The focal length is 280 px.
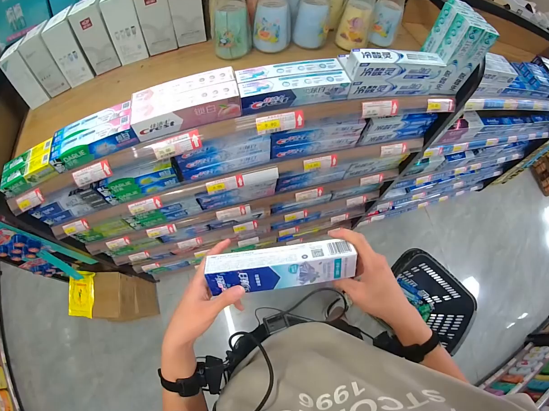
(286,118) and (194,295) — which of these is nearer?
(194,295)

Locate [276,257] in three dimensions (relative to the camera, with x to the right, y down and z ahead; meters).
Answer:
(0.003, 0.071, 0.380)

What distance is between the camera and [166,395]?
0.342 m

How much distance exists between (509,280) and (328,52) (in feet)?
6.959

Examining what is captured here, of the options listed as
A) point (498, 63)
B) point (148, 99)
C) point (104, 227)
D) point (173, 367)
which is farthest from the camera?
point (104, 227)

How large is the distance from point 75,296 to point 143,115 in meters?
1.075

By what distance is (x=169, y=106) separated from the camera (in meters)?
0.441

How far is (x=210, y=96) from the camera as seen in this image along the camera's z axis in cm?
45.1

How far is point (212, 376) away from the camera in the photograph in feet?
1.263

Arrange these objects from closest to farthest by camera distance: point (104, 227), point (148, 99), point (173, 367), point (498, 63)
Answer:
1. point (173, 367)
2. point (148, 99)
3. point (498, 63)
4. point (104, 227)

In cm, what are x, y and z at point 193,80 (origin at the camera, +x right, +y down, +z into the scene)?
(-15.5, -23.1, 46.7)

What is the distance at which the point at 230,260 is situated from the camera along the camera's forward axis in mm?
385

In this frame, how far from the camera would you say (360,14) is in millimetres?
494

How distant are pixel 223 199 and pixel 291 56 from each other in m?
0.441

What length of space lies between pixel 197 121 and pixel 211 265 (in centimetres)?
26.0

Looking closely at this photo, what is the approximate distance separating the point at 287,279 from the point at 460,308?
1238mm

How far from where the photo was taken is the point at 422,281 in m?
1.393

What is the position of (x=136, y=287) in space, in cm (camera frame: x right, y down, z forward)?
(-70.2, 39.9, 123.4)

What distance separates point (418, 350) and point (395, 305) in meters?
0.094

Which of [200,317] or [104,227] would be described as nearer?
[200,317]

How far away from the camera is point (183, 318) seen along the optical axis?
360 millimetres

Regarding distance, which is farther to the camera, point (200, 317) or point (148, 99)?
point (148, 99)

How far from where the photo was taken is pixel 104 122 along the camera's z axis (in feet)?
1.456
